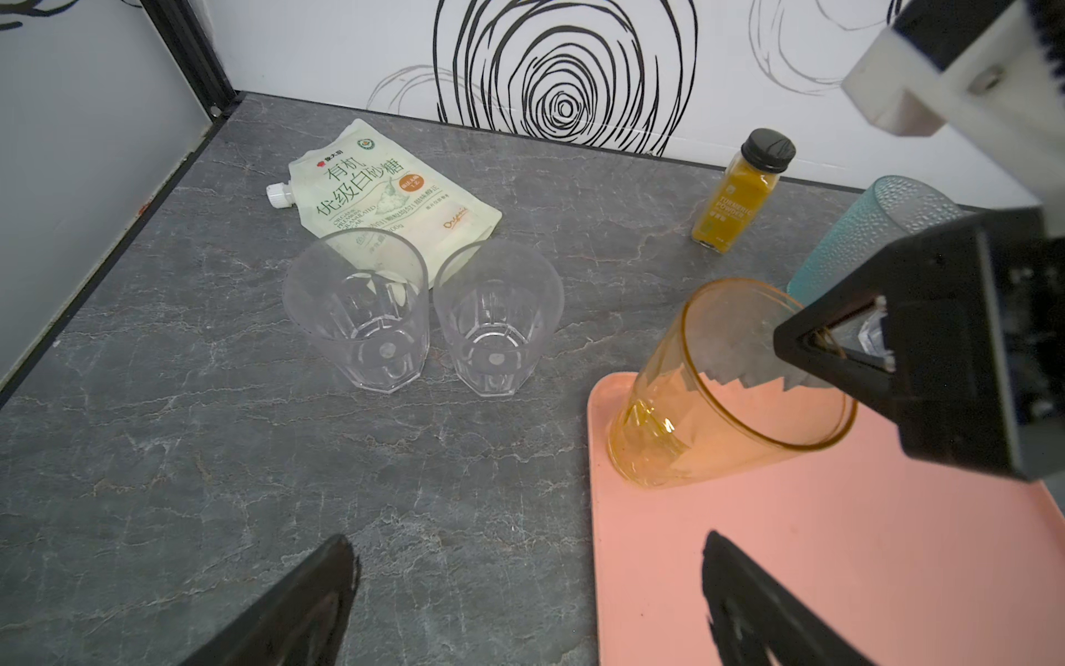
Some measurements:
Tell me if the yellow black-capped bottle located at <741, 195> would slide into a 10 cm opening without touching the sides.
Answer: yes
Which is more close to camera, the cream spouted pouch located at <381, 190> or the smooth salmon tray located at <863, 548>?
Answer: smooth salmon tray
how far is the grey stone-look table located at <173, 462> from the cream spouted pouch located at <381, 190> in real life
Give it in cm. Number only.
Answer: 26.7
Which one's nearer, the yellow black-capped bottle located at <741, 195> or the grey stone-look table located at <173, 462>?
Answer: grey stone-look table
